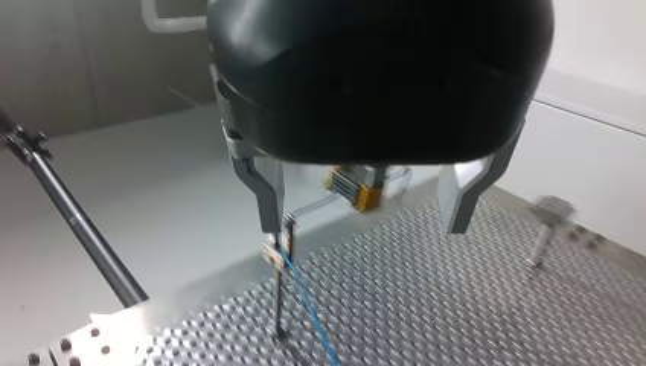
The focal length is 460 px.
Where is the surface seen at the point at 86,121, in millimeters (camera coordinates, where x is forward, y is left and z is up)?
(2703, 1397, 419)

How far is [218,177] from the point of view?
2198mm

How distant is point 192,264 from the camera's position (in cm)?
167.2

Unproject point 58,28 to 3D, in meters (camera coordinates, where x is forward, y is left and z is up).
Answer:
(2.434, 1.404, 0.865)

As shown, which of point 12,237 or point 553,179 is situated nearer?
point 553,179

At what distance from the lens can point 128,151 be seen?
2377 mm

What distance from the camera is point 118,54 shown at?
265.9 cm

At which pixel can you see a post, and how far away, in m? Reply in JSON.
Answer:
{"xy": [279, 298], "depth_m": 0.497}

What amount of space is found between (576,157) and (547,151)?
7.0cm

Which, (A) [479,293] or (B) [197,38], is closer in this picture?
(A) [479,293]

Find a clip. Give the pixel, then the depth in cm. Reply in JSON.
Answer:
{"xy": [273, 253], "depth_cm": 45.5}

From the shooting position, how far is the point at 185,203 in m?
1.997

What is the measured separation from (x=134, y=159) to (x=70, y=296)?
91.7 cm

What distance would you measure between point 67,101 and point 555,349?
277.2cm

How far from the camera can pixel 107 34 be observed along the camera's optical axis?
2.586 m

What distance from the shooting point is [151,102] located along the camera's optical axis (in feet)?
9.435

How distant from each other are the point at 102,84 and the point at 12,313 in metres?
1.586

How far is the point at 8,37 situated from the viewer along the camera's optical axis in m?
2.310

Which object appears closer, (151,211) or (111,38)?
(151,211)
